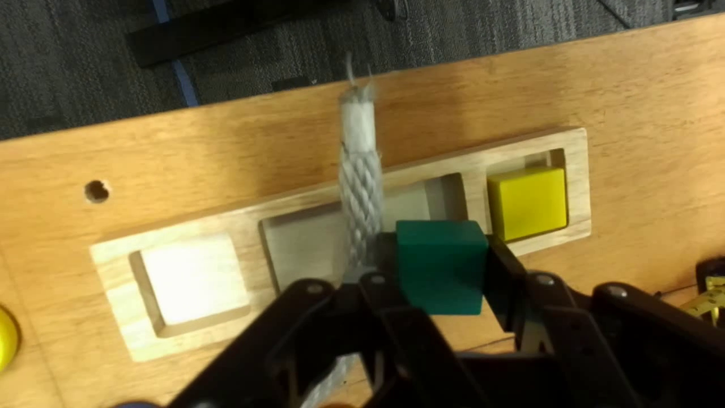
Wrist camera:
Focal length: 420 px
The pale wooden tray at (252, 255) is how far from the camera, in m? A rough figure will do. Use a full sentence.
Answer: The pale wooden tray at (252, 255) is at a depth of 0.17 m.
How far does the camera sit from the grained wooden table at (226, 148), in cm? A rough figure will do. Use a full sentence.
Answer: In camera coordinates, the grained wooden table at (226, 148) has a depth of 17 cm.
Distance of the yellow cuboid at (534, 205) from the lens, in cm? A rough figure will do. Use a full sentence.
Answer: The yellow cuboid at (534, 205) appears at a camera distance of 19 cm.
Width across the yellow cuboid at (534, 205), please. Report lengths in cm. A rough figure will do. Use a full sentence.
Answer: The physical width of the yellow cuboid at (534, 205) comes out to 4 cm.
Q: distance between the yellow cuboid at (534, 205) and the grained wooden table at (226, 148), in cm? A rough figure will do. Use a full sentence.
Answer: The yellow cuboid at (534, 205) and the grained wooden table at (226, 148) are 14 cm apart.
